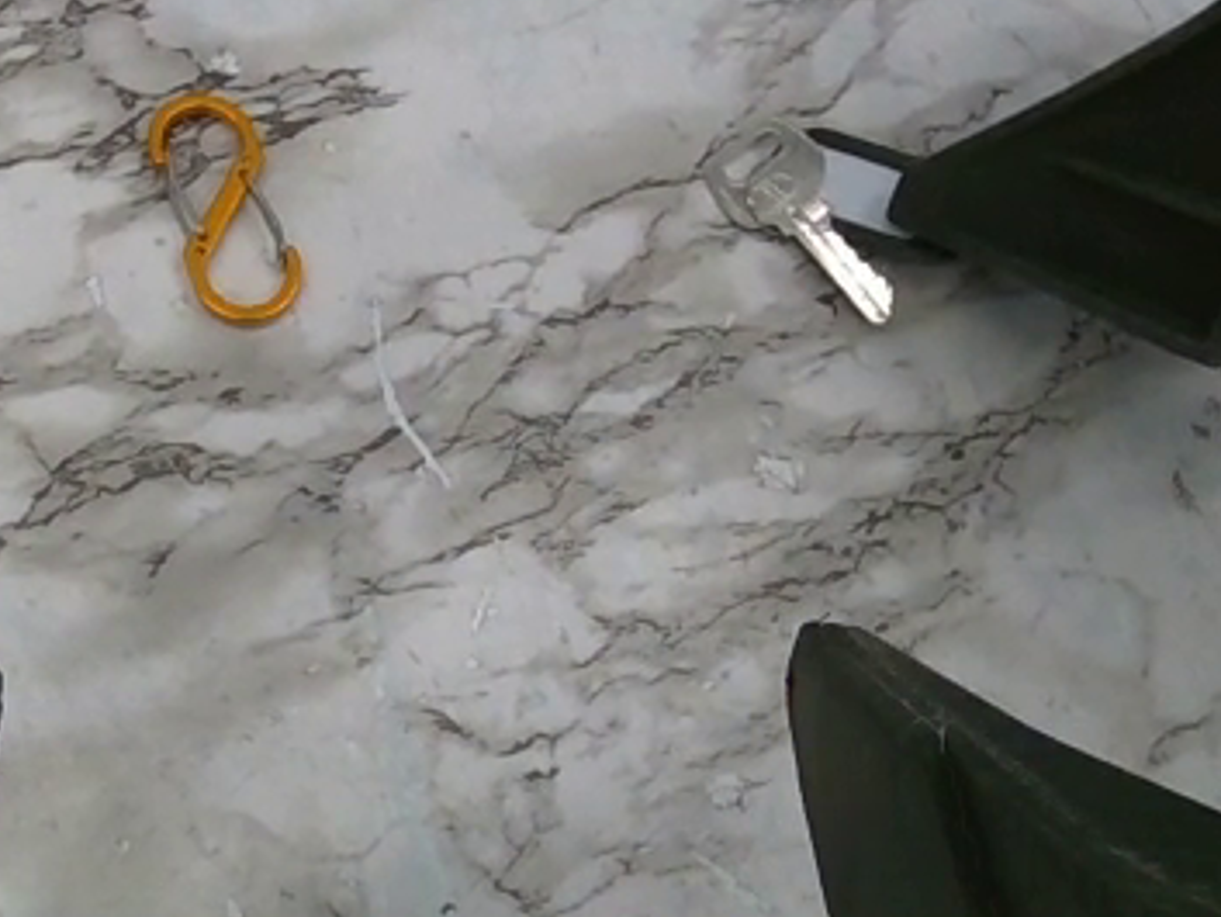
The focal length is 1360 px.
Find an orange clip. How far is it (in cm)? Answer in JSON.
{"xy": [243, 185], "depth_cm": 28.0}
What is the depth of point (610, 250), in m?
0.30
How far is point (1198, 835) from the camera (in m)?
0.09
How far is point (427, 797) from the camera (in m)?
0.26
